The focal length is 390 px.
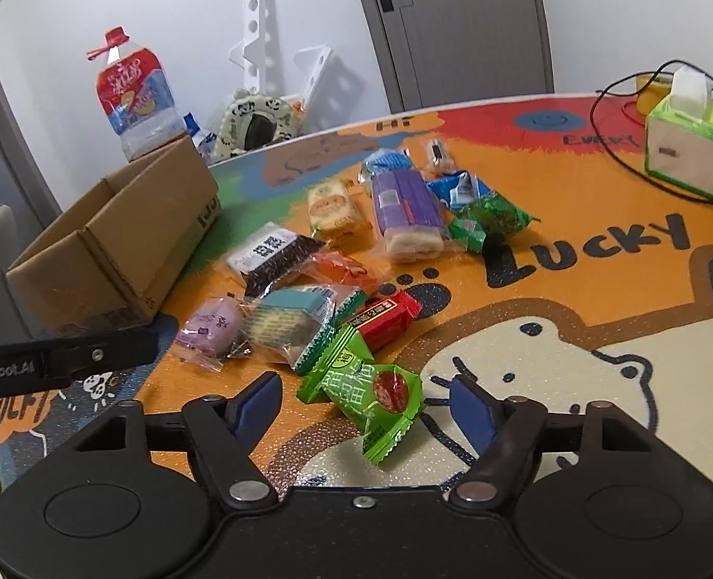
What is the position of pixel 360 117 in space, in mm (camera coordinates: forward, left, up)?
(1888, -16, 895)

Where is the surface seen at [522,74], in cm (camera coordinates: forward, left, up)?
(162.8, -84.2, 109.6)

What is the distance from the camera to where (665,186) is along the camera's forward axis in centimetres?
25.6

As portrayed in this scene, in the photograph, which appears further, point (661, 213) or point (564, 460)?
point (661, 213)

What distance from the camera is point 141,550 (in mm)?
38

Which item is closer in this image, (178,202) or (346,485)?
(346,485)

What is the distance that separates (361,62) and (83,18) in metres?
1.752

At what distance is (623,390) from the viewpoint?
15.1 centimetres

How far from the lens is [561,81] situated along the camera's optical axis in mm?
1503

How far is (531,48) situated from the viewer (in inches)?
60.11

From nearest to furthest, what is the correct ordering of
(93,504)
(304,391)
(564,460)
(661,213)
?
1. (93,504)
2. (564,460)
3. (304,391)
4. (661,213)

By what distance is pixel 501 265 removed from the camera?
0.795ft

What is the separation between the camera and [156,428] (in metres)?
0.082

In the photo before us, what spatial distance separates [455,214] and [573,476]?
0.784ft

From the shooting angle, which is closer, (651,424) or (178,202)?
(651,424)

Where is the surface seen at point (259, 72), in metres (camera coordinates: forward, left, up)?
(1.637, 0.479, 1.054)

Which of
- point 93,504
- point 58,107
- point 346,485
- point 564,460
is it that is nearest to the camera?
point 93,504

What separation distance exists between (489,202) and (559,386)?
12.6 cm

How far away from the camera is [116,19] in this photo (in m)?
1.474

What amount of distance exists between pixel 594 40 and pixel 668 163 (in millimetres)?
1298

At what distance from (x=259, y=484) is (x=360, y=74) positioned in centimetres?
201.0

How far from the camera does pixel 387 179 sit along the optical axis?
315mm

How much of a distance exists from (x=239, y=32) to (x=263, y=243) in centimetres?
189.6
